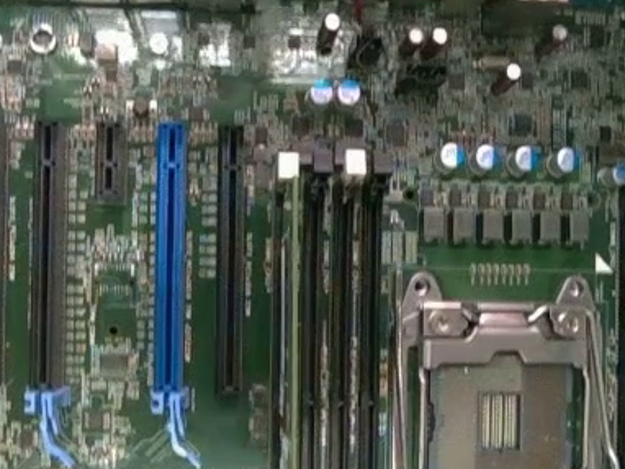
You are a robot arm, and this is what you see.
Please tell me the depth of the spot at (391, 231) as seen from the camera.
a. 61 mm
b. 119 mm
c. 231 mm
c.

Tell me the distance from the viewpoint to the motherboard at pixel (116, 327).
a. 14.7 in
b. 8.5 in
b.

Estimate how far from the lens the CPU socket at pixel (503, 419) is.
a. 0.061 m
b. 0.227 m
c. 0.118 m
b.

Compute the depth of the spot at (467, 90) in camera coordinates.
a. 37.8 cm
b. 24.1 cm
b.

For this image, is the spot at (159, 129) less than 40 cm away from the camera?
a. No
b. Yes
b.

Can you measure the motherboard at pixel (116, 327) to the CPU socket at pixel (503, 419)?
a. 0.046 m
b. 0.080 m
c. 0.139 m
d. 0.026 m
c.

